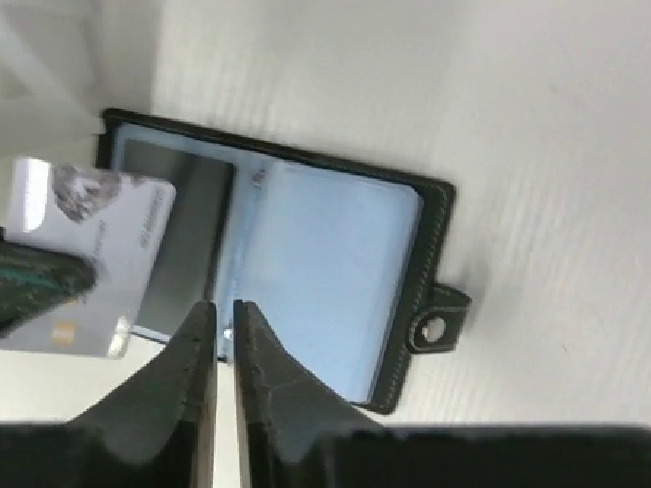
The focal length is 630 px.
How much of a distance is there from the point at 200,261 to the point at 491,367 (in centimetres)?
13.1

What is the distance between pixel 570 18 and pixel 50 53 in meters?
0.19

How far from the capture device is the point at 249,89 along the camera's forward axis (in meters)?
0.27

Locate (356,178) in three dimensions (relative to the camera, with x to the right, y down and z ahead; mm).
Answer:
(11, -27, 259)

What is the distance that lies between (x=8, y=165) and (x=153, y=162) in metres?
0.08

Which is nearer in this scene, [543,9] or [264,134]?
[543,9]

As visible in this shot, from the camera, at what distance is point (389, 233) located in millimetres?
262

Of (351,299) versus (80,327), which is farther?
(351,299)

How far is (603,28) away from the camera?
0.24m

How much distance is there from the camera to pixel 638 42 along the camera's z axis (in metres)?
0.24

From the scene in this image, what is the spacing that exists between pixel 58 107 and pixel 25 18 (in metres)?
0.04

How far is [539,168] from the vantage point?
0.25 meters

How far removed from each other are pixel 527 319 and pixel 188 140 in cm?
15.8

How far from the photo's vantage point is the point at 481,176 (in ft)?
0.84

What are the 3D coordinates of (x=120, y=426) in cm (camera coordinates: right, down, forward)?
(-2.5, 2.2, 7.4)

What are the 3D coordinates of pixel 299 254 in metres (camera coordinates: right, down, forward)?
(-0.012, 0.004, 0.270)

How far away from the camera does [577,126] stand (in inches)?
9.76

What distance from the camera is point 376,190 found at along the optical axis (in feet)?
0.85

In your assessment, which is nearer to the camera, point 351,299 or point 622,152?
point 622,152

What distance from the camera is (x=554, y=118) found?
0.25m

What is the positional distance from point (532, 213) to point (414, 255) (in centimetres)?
4.7
